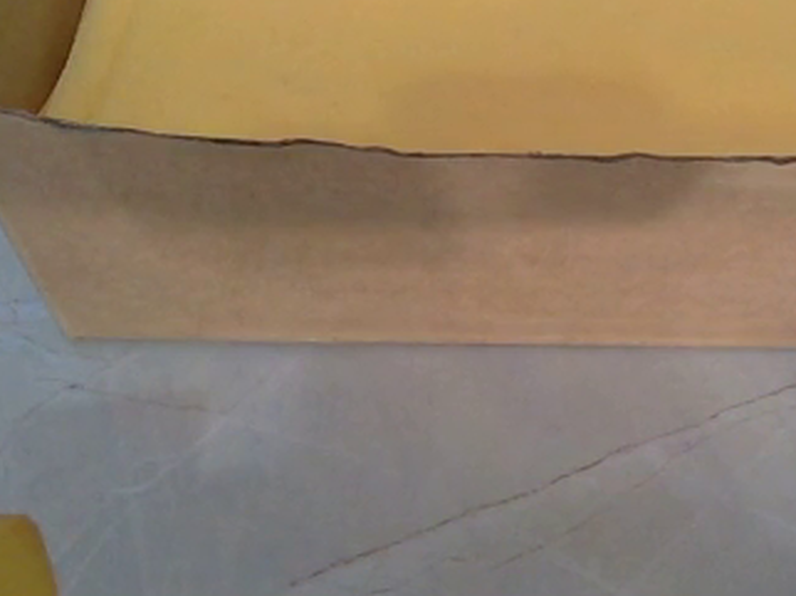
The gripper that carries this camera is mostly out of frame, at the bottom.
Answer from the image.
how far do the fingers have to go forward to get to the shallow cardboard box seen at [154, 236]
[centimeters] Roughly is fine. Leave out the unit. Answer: 5
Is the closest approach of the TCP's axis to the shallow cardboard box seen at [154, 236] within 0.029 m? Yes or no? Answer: No.
